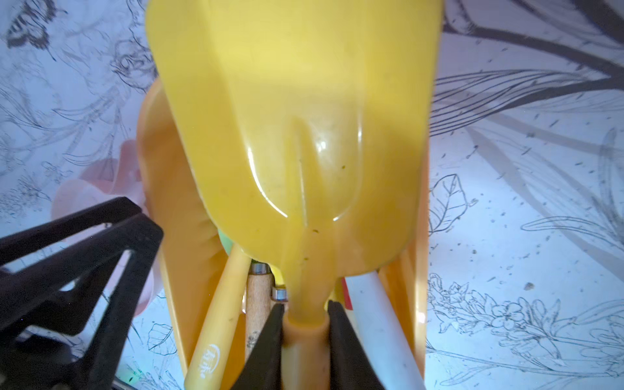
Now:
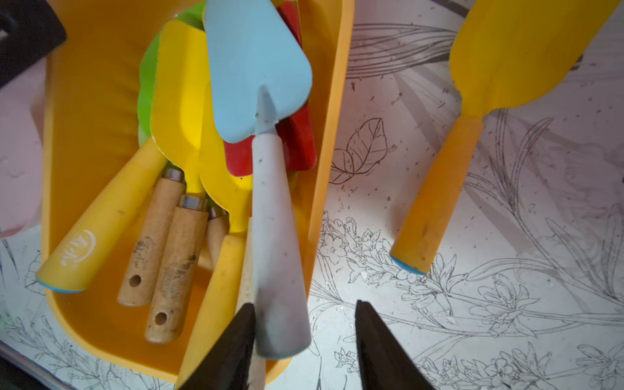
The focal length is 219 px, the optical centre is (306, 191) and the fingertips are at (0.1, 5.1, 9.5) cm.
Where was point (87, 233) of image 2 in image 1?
[212, 346]
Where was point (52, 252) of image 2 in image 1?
[190, 364]
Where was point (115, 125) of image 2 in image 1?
[202, 238]
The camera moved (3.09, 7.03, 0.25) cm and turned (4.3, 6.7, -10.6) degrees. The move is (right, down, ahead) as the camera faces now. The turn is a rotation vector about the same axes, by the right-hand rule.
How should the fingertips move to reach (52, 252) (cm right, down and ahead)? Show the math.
Same point in image 1: (190, 364)
Lens distortion: small, but non-square pixels can throw off triangulation
Depth: about 13.3 cm
Right of the camera: about -15.5 cm
Down from the camera: about 3.5 cm
From the fingertips = (right, down, depth) - fingertips = (-15.5, 3.5, 13.3) - (0.1, 5.1, 9.5) = (-15.6, -1.6, 3.8) cm
If I closed now, would that point be between the fingertips? no
